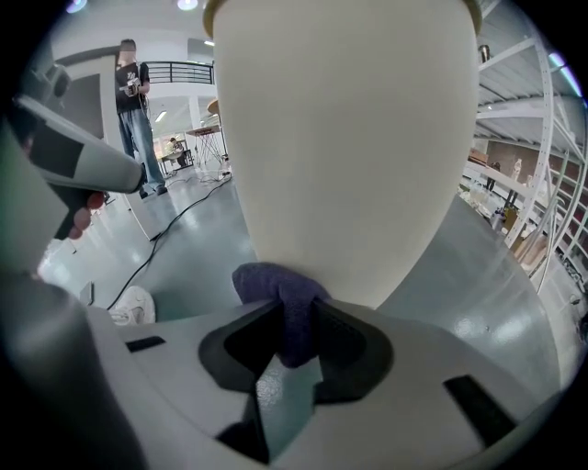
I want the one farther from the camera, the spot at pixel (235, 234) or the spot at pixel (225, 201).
the spot at pixel (225, 201)
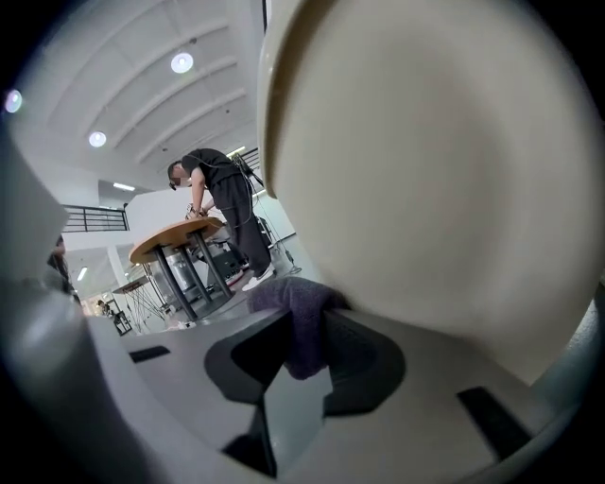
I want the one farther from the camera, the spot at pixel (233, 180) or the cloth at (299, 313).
the spot at pixel (233, 180)
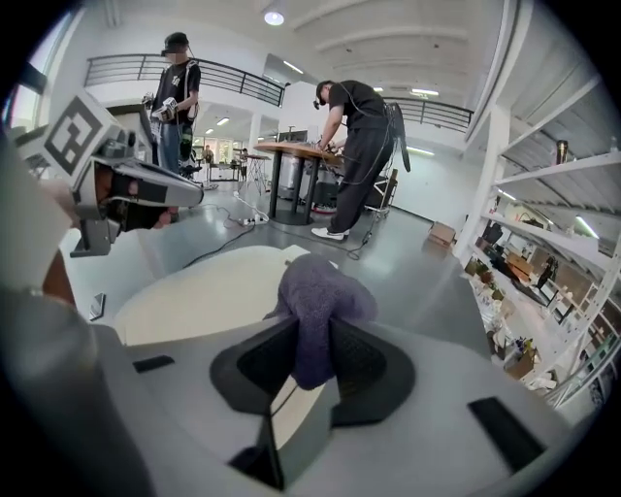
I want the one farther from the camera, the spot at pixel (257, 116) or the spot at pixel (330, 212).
the spot at pixel (257, 116)
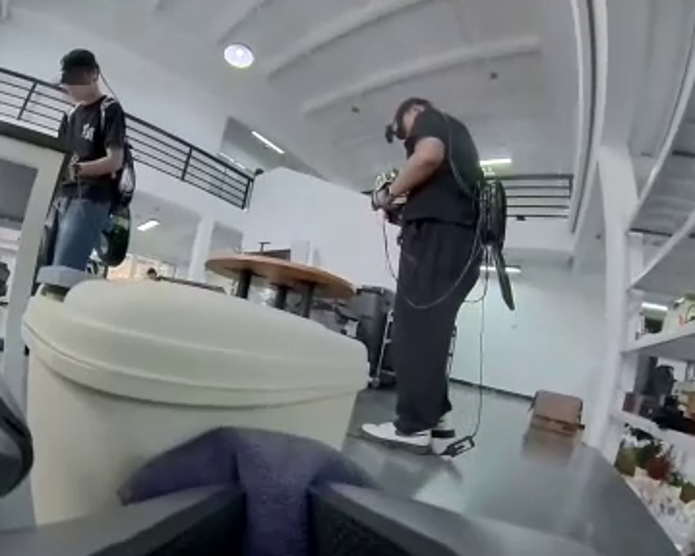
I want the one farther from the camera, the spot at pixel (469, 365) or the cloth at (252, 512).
the spot at pixel (469, 365)
